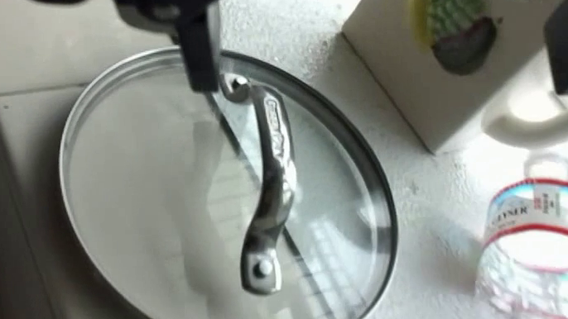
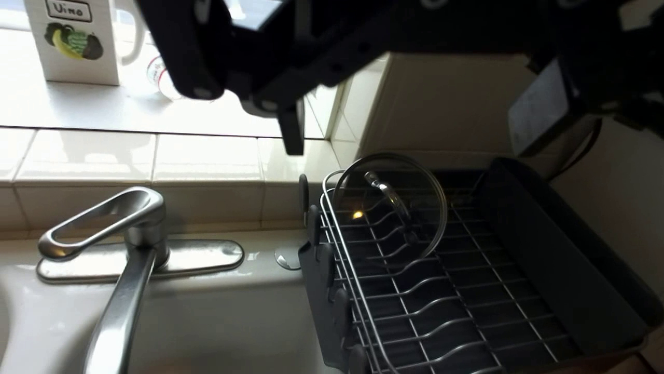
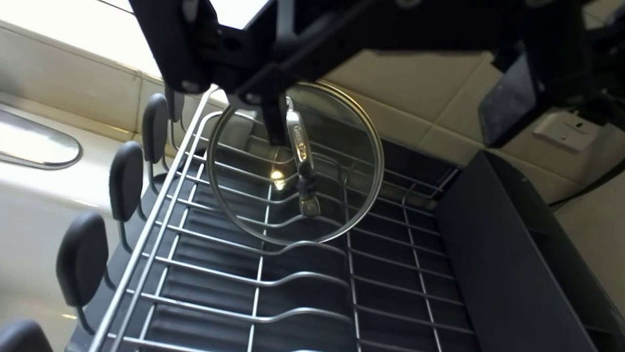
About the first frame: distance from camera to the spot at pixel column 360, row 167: 361mm.
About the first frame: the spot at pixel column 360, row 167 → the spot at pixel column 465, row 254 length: 89mm.
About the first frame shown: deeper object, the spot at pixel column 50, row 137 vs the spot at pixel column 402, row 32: The spot at pixel column 402, row 32.
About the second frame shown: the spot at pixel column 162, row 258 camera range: 492mm.
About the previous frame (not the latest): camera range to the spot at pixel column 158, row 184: 520mm.
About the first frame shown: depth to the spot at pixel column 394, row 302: 335mm.
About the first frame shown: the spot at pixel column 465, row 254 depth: 383mm.
